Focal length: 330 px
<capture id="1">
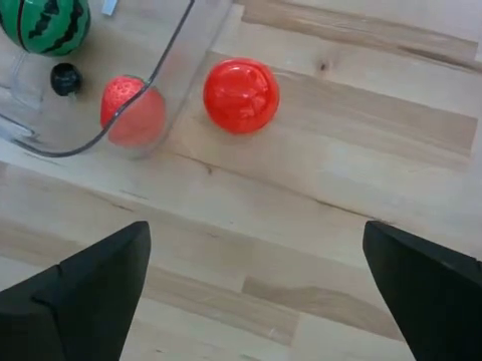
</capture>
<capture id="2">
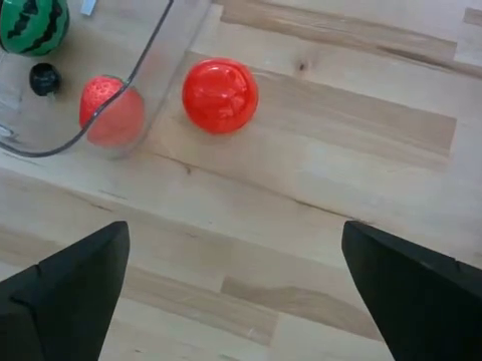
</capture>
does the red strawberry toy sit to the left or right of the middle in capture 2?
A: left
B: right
A
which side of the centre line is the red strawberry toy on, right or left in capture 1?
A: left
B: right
A
